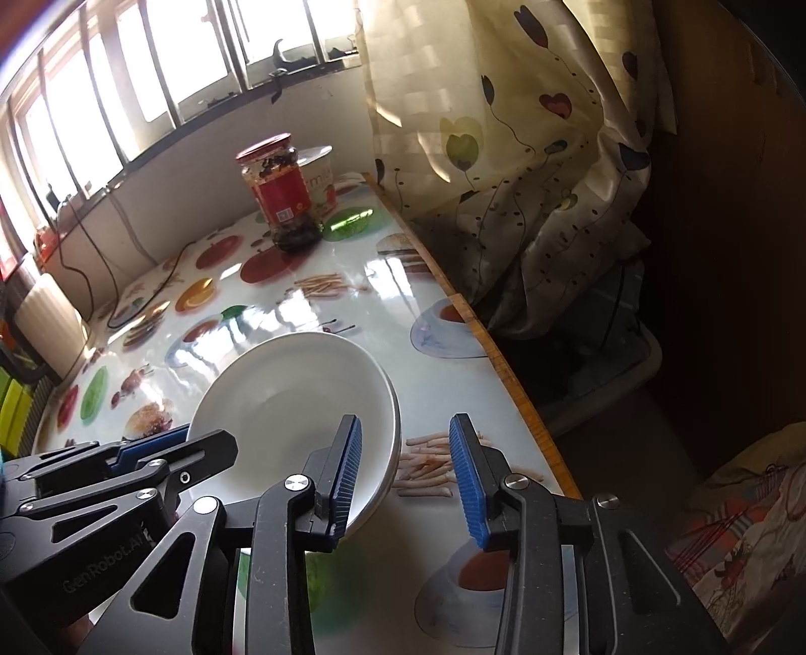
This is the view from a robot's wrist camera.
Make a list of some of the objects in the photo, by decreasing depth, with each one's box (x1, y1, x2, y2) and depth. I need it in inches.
1. white cylindrical container: [298, 146, 337, 218]; 13.1 in
2. glass jar with red lid: [236, 133, 321, 252]; 10.1 in

